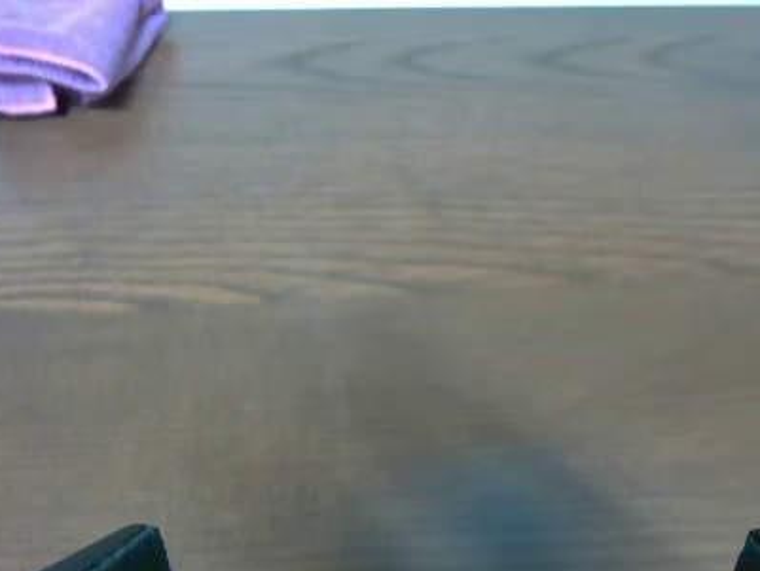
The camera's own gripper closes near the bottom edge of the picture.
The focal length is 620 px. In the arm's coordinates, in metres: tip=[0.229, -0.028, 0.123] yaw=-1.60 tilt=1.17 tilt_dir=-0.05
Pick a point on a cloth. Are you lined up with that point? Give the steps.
Cloth: pixel (27, 50)
Spot straight below the gripper: below the picture
Error right in the picture ≈ -0.257 m
Error up in the picture ≈ 0.348 m
Picture right, in the arm's axes = (cos(yaw), sin(yaw)) = (cos(-1.60), sin(-1.60)) = (-0.029, -1.000)
Picture up, in the arm's axes = (-sin(yaw), cos(yaw)) = (1.000, -0.029)
Move = error right · picture right + error up · picture up = -0.257 · (-0.029, -1.000) + 0.348 · (1.000, -0.029) = (0.355, 0.247) m
New position = tip + move = (0.229, -0.028) + (0.355, 0.247) = (0.584, 0.219) m
Length of the move = √(0.355² + 0.247²) = 0.432 m
Lined up (within 0.02 m)? 0.432 ≥ 0.02, so no
